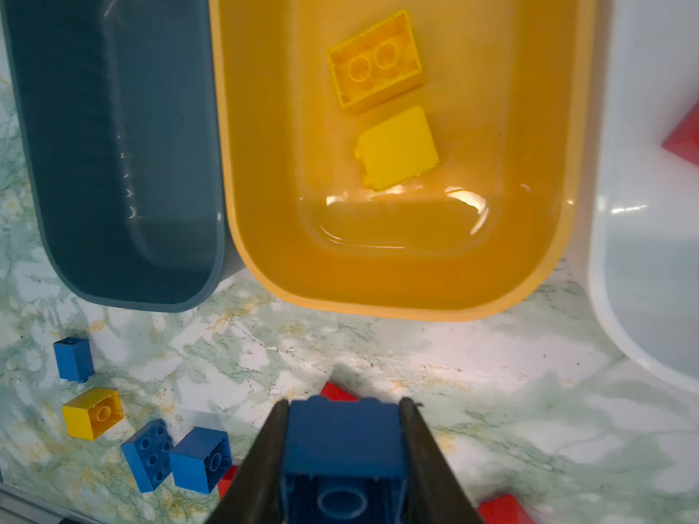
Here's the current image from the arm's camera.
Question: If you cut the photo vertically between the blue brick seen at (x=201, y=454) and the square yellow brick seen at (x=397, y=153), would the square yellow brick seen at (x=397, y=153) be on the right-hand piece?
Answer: yes

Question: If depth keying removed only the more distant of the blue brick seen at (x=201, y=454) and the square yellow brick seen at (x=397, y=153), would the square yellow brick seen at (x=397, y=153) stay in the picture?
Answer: yes

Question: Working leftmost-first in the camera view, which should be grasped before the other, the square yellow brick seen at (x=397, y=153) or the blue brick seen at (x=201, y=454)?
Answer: the blue brick

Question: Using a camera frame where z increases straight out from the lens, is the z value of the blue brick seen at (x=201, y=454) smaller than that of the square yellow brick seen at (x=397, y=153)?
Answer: no

